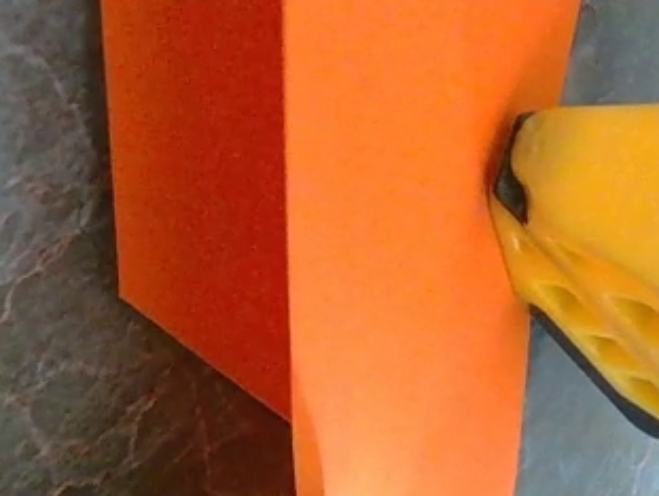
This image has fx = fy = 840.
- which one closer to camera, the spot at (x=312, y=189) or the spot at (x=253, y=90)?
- The nearer to the camera, of the spot at (x=312, y=189) and the spot at (x=253, y=90), is the spot at (x=253, y=90).
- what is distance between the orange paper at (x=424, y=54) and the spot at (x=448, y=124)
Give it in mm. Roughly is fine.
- Taking depth into account, the orange paper at (x=424, y=54) and the spot at (x=448, y=124) are 12 millimeters apart.
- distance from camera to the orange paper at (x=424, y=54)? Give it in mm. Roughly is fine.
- The scene depth at the orange paper at (x=424, y=54) is 101 millimeters.
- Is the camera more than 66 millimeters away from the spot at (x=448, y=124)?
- yes
